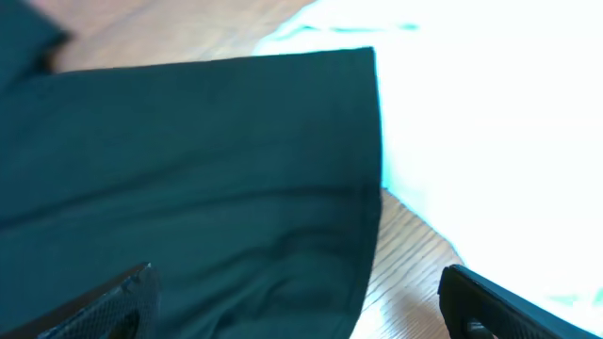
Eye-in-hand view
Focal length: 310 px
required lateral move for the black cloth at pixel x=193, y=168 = left
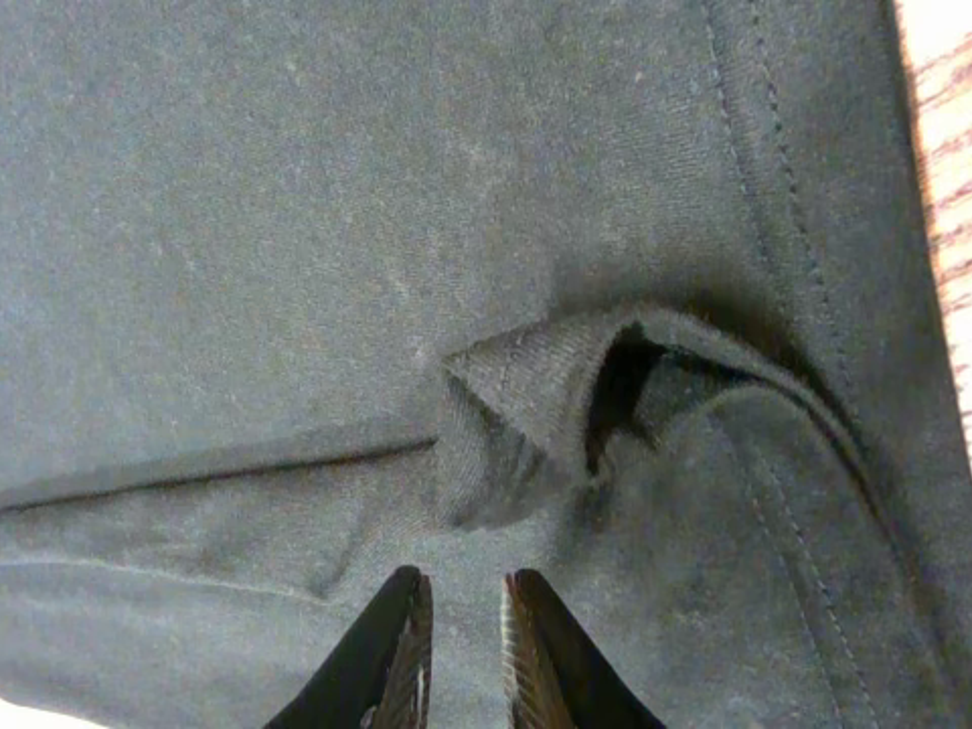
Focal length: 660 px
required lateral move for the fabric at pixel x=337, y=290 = left
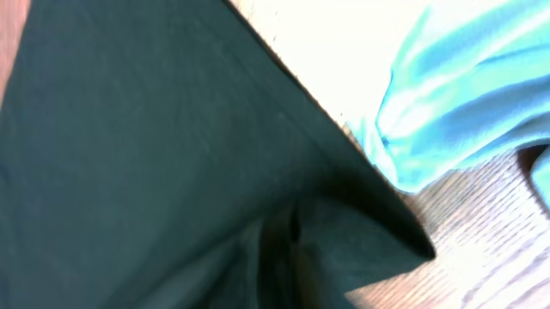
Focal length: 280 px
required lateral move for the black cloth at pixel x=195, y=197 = left
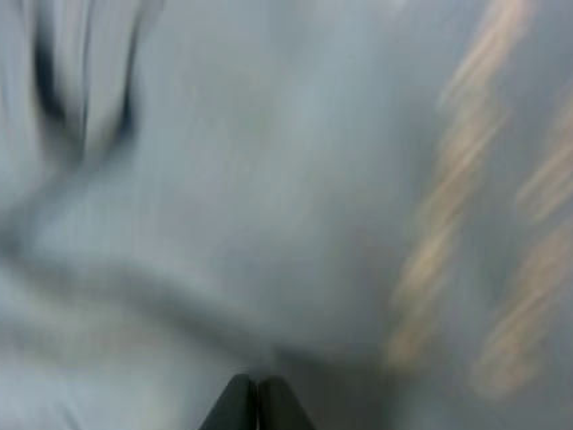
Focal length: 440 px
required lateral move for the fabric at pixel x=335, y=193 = right
